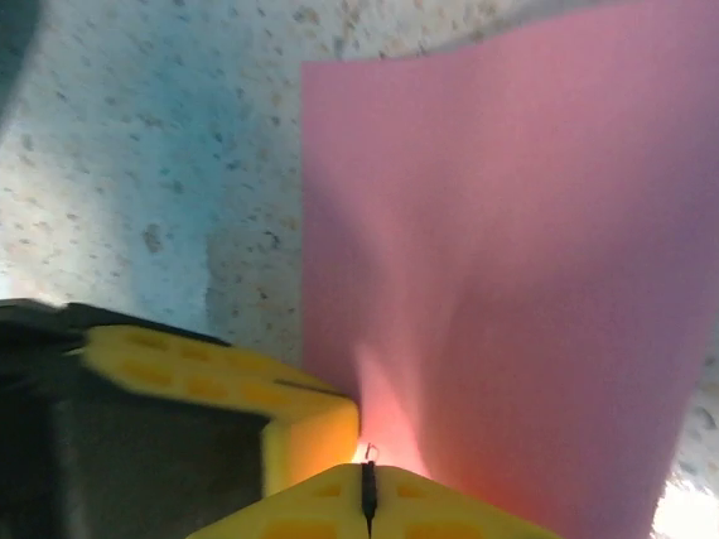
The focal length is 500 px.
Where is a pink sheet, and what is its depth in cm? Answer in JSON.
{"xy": [526, 196], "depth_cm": 9.3}
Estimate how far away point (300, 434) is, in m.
0.095
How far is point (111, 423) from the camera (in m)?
0.076
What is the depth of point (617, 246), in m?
0.088
